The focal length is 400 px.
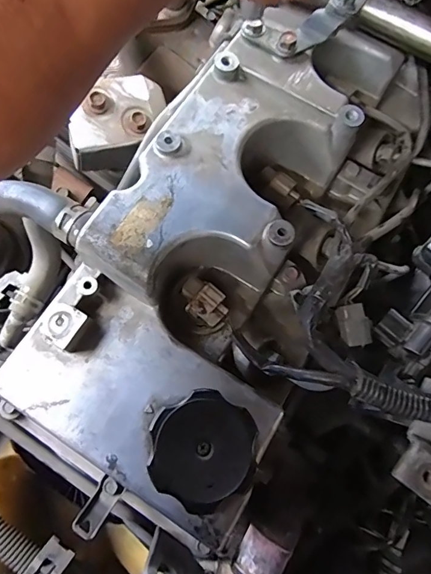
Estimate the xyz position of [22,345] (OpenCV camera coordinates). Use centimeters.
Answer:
(-13.2, 4.0, 27.6)

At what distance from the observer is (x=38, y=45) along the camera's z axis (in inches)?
5.60

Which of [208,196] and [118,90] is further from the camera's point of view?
[118,90]

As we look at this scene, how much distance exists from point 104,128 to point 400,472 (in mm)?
315

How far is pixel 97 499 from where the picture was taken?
300mm

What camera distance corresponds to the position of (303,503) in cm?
35.2

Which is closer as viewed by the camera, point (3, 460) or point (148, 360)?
point (148, 360)

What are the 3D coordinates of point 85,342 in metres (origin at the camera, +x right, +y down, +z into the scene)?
(-0.090, 0.038, 0.278)

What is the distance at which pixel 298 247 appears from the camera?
33.2 cm

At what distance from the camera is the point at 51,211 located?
10.42 inches

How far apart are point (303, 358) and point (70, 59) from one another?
247 millimetres

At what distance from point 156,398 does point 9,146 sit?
0.580ft

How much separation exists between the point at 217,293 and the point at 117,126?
0.501 ft

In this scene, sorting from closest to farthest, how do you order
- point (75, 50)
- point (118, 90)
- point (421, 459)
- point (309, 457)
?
point (75, 50)
point (421, 459)
point (118, 90)
point (309, 457)

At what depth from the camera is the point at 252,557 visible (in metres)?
0.31

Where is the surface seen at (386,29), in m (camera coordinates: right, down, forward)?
(0.132, -0.199, 0.307)

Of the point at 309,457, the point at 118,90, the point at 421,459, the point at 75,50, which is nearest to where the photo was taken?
the point at 75,50

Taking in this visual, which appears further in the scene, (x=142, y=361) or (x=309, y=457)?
(x=309, y=457)

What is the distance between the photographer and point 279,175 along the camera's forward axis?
0.31m

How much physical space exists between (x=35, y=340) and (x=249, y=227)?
164 millimetres

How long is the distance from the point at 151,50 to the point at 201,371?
1.014ft

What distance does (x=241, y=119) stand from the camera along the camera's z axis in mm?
286

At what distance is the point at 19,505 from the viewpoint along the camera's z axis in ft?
1.38
